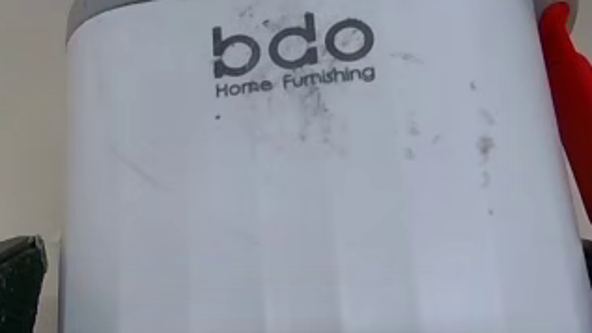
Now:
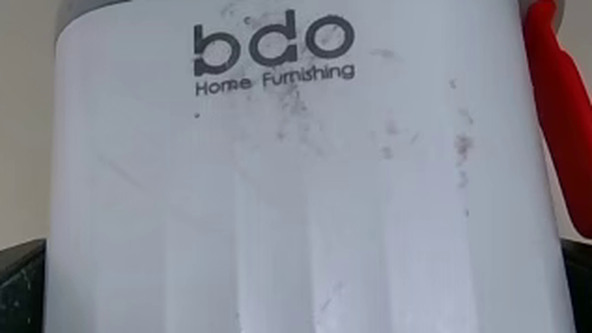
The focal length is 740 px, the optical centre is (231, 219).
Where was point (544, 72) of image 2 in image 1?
on the gripper
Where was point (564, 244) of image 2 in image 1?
on the gripper
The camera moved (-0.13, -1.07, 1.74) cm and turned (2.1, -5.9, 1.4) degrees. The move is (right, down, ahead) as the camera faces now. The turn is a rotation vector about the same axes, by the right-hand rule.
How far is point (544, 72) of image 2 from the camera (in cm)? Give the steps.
Same point in image 1: it moves with the camera, so can't triangulate
Depth by eye ≈ 9.8 cm
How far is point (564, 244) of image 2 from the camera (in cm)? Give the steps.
Same point in image 1: it moves with the camera, so can't triangulate
Depth by eye ≈ 9.2 cm
